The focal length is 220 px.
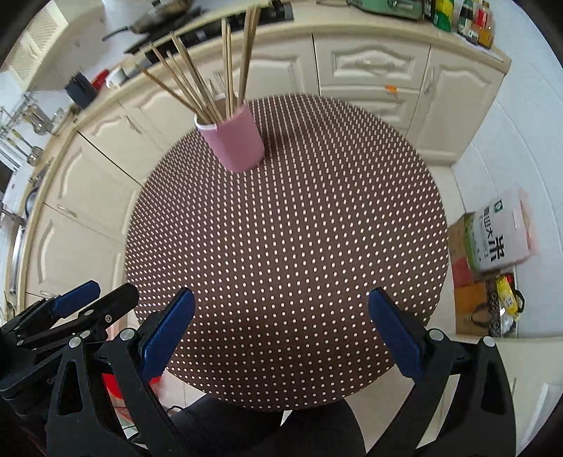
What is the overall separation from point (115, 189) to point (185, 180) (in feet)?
3.429

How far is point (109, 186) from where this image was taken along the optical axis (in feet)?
3.139

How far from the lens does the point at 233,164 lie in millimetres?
324

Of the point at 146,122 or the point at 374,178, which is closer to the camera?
the point at 374,178

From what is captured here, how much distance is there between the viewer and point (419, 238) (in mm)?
251

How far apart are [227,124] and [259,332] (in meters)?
0.267

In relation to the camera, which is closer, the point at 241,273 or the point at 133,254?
the point at 241,273

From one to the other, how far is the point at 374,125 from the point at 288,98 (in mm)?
187

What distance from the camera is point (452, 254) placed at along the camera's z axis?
0.787 meters

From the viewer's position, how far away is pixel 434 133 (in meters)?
0.750

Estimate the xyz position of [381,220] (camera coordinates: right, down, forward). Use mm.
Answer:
(137, -11, 270)

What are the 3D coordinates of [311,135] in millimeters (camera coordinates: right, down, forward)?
(52, -160, 344)

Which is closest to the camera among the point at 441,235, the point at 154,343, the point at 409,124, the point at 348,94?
the point at 154,343

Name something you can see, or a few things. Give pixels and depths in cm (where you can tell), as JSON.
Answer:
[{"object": "rice bag", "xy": [499, 229]}, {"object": "table run cream cabinets", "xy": [369, 66], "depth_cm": 52.2}]

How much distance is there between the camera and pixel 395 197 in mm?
278

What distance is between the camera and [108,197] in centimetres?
95.5

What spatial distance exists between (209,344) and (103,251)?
1.110 m

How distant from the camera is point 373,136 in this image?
12.61 inches
